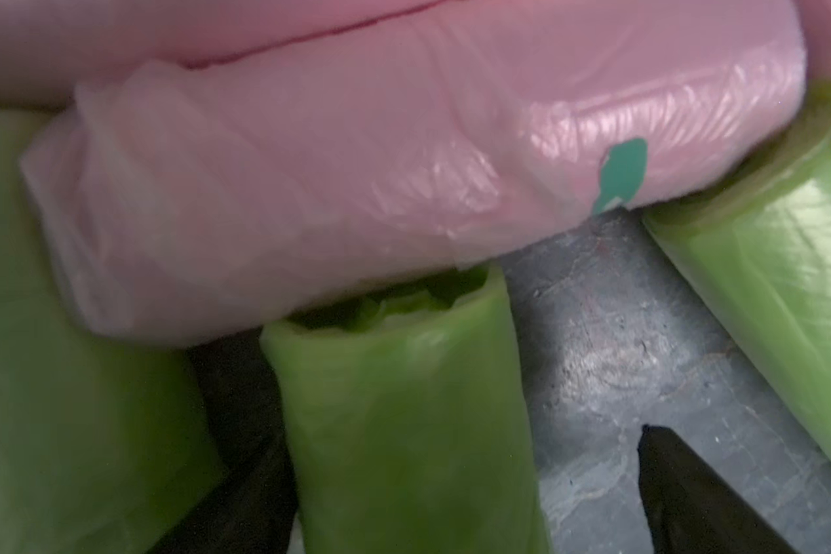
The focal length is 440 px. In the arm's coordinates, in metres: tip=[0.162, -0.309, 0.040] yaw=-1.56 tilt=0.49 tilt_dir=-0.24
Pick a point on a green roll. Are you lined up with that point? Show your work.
Green roll: at (406, 450)
Where the gripper would land: (468, 461)
Offset right in the picture ≈ -0.013 m
Offset up in the picture ≈ 0.012 m
Picture right, in the arm's axes = (cos(yaw), sin(yaw)) = (cos(-1.56), sin(-1.56)) = (0.011, -1.000)
Picture up, in the arm's axes = (-sin(yaw), cos(yaw)) = (1.000, 0.011)
Move = offset right × picture right + offset up × picture up = -0.013 × (0.011, -1.000) + 0.012 × (1.000, 0.011) = (0.012, 0.013) m
Goal = tip + move = (0.162, -0.309) + (0.012, 0.013) = (0.174, -0.296) m
Length of the move = √(0.012² + 0.013²) = 0.018 m
Lined up (within 0.02 m)? 0.018 < 0.02, so yes
